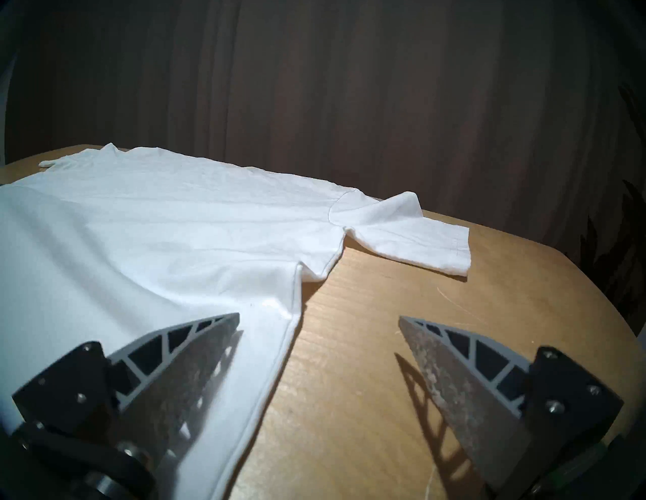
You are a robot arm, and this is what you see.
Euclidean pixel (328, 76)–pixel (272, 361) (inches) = 39.9
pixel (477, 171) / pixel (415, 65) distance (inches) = 17.2
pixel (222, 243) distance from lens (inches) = 7.9
